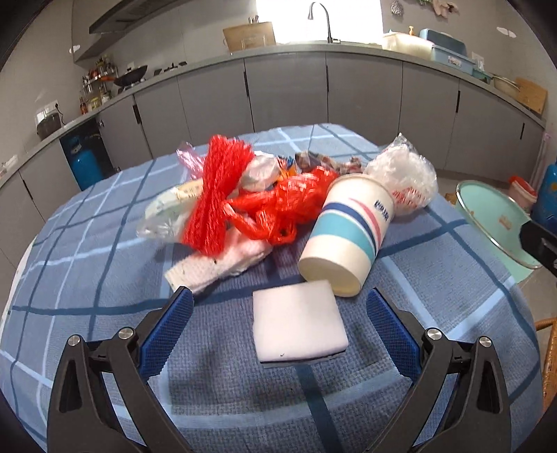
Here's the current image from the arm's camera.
The surface at x=219, y=117 — depth? Give it in cm.
Answer: 111.6 cm.
Now determine: the surface at x=171, y=110 or the surface at x=383, y=78, which is farther from the camera?
Answer: The surface at x=171, y=110 is more distant.
Which object lies further away from the lens, the surface at x=289, y=321 or the surface at x=400, y=291?
Answer: The surface at x=400, y=291, it's more distant.
From this vantage point, how far off is the surface at x=441, y=323? Give it in cm.
Answer: Depth: 12.2 cm.
